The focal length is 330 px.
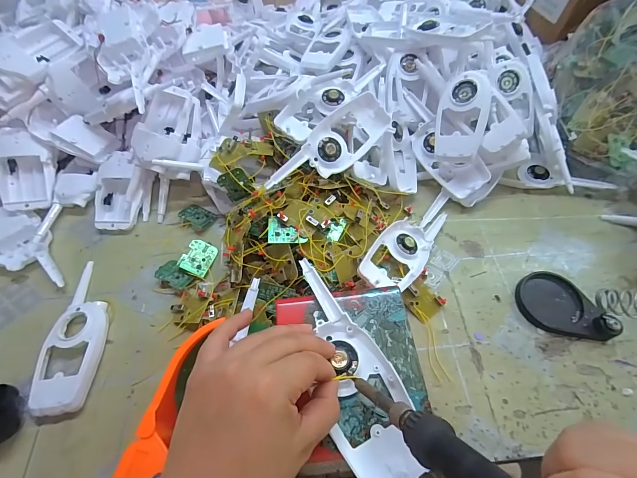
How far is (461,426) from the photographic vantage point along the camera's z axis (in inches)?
11.90

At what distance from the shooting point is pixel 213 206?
0.443m

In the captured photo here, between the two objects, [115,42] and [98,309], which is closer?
[98,309]

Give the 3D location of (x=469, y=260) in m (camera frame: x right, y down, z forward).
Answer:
(0.181, 0.026, 0.393)

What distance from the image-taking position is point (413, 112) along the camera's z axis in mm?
440

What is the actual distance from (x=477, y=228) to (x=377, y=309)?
0.224 metres

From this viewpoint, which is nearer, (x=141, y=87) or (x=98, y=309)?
(x=98, y=309)

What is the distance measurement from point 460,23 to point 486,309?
36.7 cm

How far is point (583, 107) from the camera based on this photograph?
0.423m

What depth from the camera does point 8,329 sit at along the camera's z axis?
367 millimetres

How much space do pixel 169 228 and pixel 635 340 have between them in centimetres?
54.5

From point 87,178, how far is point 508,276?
0.557m

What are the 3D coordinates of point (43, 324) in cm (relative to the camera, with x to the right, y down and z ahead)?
(-30.8, 9.5, 36.6)

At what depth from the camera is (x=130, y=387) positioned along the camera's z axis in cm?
33.1

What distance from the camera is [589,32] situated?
0.438 meters

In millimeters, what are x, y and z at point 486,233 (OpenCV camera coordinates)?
(212, -7, 411)

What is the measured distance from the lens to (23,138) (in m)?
0.419

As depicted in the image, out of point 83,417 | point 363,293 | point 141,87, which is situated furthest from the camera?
point 141,87

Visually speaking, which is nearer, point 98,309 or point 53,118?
point 98,309

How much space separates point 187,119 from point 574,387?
520 millimetres

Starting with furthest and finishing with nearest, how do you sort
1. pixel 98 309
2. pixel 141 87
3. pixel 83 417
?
pixel 141 87
pixel 98 309
pixel 83 417

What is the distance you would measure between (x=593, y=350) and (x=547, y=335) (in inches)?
1.69

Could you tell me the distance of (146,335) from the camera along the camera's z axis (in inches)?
14.05
